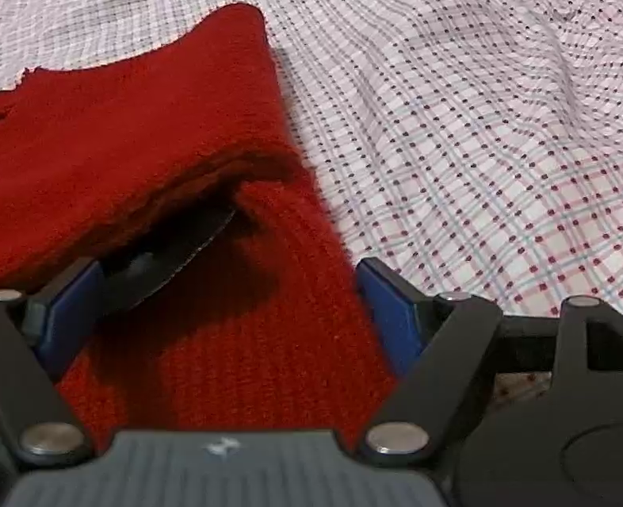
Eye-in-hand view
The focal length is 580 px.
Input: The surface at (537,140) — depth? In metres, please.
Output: Somewhere near 0.174 metres.
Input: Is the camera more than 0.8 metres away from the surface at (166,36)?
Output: No.
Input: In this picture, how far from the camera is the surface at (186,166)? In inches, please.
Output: The camera is 7.4 inches from the surface at (186,166).
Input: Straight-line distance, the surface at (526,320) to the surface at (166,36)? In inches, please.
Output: The distance is about 12.9 inches.
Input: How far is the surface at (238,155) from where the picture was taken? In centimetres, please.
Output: It's 19.3 centimetres away.
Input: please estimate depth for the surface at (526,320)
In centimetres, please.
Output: Maybe 9.9 centimetres.
